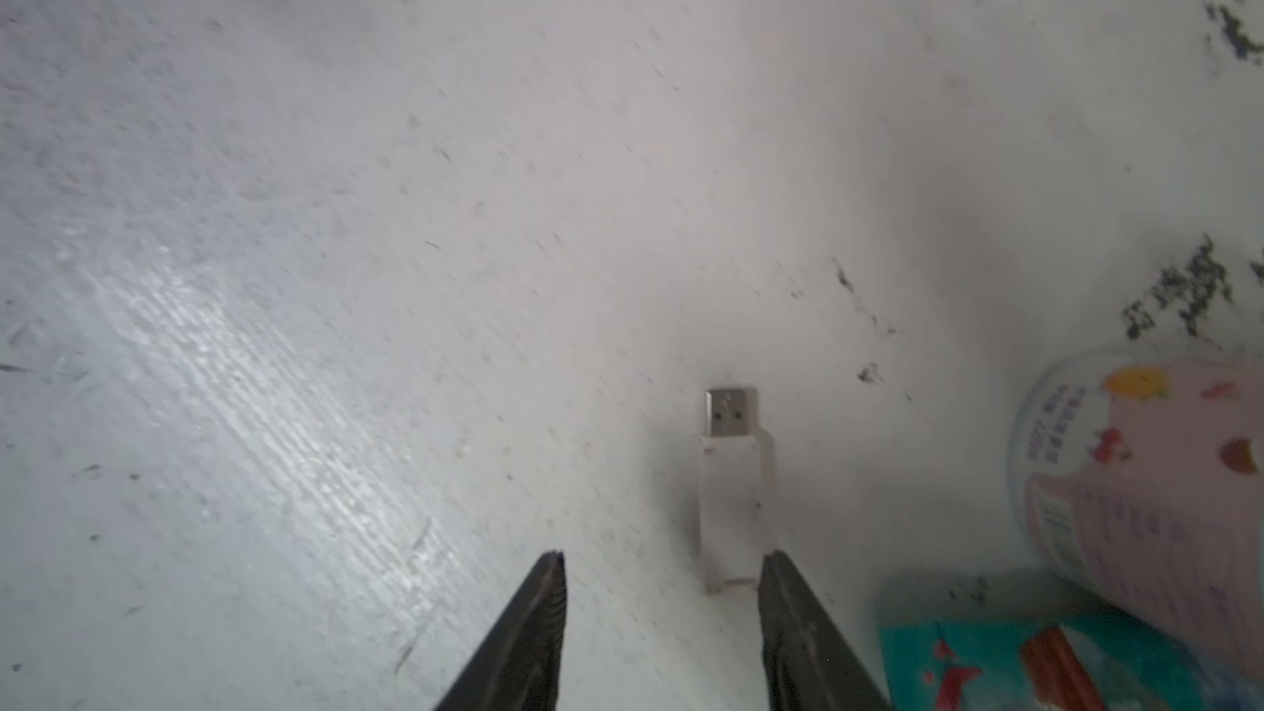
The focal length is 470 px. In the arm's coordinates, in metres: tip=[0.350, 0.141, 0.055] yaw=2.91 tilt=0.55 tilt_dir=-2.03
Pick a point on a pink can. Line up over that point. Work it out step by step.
Pink can: at (1171, 497)
Spot straight below the gripper: (646, 508)
Gap right in the picture ~ 0.123 m
Gap up in the picture ~ 0.010 m
Picture right, in the arm's axes = (cos(yaw), sin(yaw)) = (cos(2.91), sin(2.91)) = (-0.973, 0.230)
Picture up, in the arm's axes = (-sin(yaw), cos(yaw)) = (-0.230, -0.973)
Move = gap right * picture right + gap up * picture up = 0.123 * (-0.973, 0.230) + 0.010 * (-0.230, -0.973) = (-0.122, 0.019) m
New position = tip + move = (0.350, 0.141) + (-0.122, 0.019) = (0.228, 0.160) m
Length of the move = sqrt((-0.122)**2 + 0.019**2) = 0.123 m
Already lined up (within 0.02 m)? 0.123 >= 0.02, so no
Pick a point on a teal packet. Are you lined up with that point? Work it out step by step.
Teal packet: at (1048, 664)
Spot straight below the gripper: (646, 508)
Gap right in the picture ~ 0.112 m
Gap up in the picture ~ -0.038 m
Picture right, in the arm's axes = (cos(yaw), sin(yaw)) = (cos(2.91), sin(2.91)) = (-0.973, 0.230)
Picture up, in the arm's axes = (-sin(yaw), cos(yaw)) = (-0.230, -0.973)
Move = gap right * picture right + gap up * picture up = 0.112 * (-0.973, 0.230) + (-0.038) * (-0.230, -0.973) = (-0.100, 0.063) m
New position = tip + move = (0.350, 0.141) + (-0.100, 0.063) = (0.250, 0.204) m
Length of the move = sqrt((-0.100)**2 + 0.063**2) = 0.118 m
Lined up (within 0.02 m)? 0.118 >= 0.02, so no
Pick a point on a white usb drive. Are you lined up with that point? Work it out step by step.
White usb drive: at (733, 504)
Spot straight below the gripper: (646, 508)
Gap right in the picture ~ 0.025 m
Gap up in the picture ~ 0.002 m
Picture right, in the arm's axes = (cos(yaw), sin(yaw)) = (cos(2.91), sin(2.91)) = (-0.973, 0.230)
Picture up, in the arm's axes = (-sin(yaw), cos(yaw)) = (-0.230, -0.973)
Move = gap right * picture right + gap up * picture up = 0.025 * (-0.973, 0.230) + 0.002 * (-0.230, -0.973) = (-0.025, 0.004) m
New position = tip + move = (0.350, 0.141) + (-0.025, 0.004) = (0.325, 0.145) m
Length of the move = sqrt((-0.025)**2 + 0.004**2) = 0.025 m
Lined up (within 0.02 m)? 0.025 >= 0.02, so no
